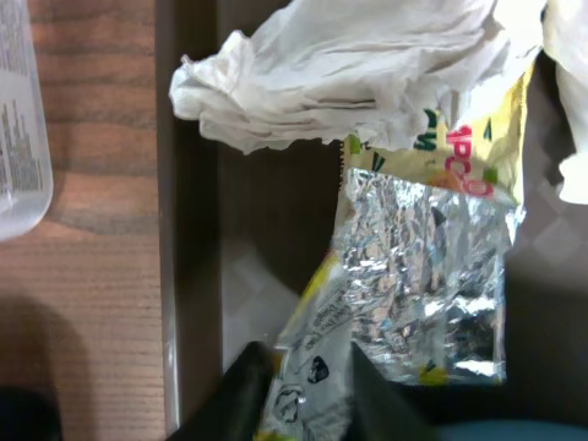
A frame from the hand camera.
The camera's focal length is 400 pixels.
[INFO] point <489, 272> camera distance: 11.2 centimetres.
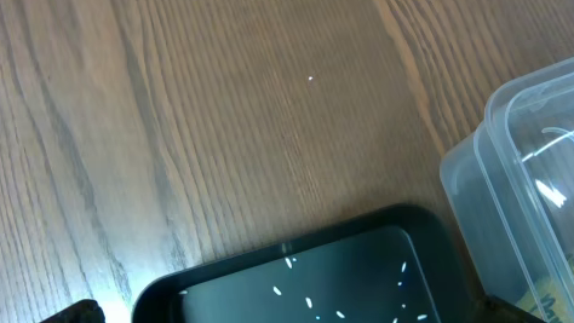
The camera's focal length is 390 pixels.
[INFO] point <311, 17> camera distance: 30.3 centimetres.
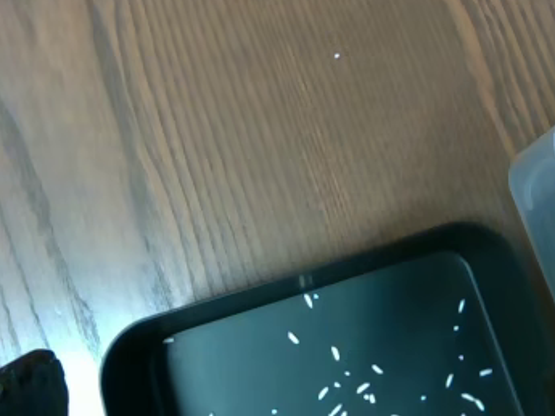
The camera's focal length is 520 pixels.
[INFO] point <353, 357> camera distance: 25.8 centimetres.
